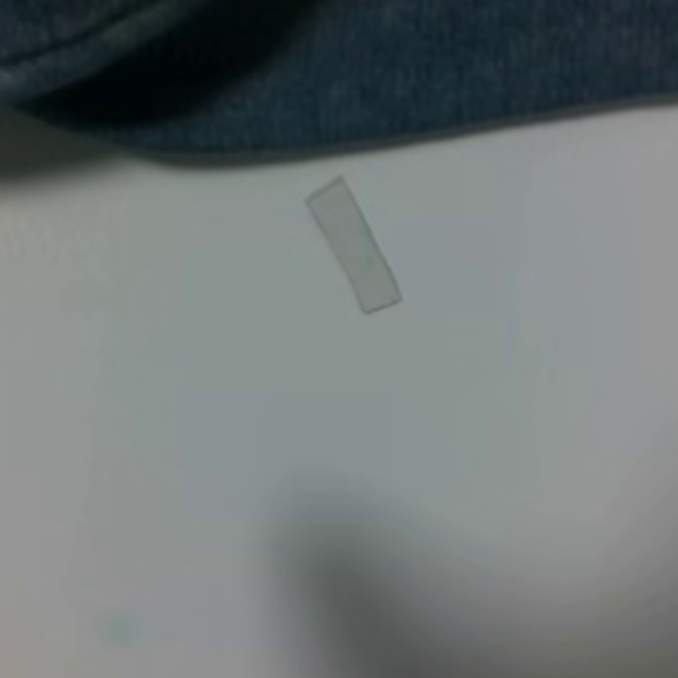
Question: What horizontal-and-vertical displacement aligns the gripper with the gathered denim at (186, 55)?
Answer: Left: 2.3 centimeters, then up: 5.5 centimeters

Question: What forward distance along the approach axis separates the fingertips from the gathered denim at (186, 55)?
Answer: 9.8 centimeters

